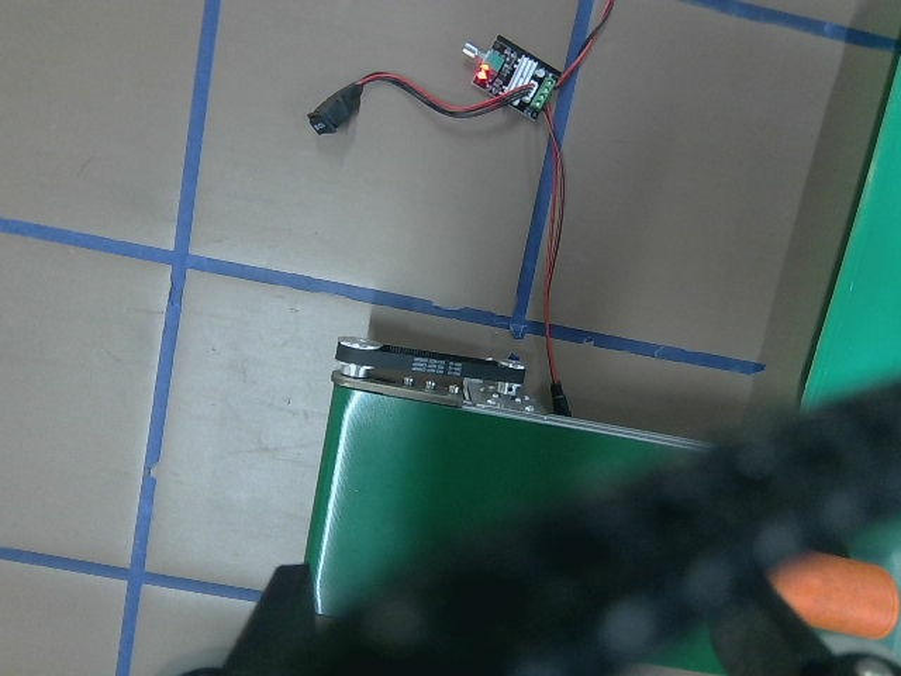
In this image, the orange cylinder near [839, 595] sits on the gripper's right.
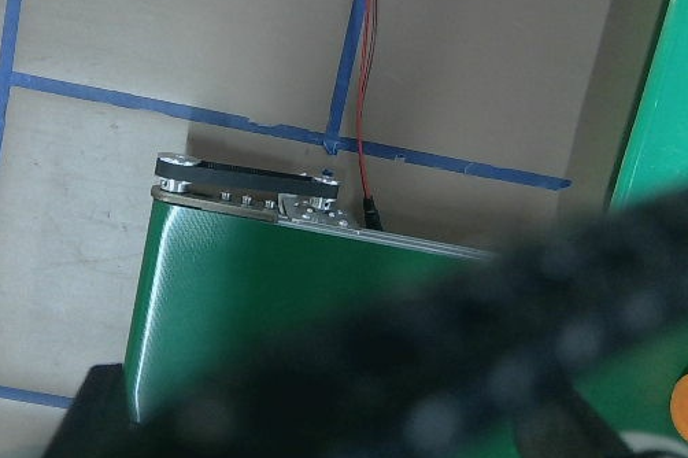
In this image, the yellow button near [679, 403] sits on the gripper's right.
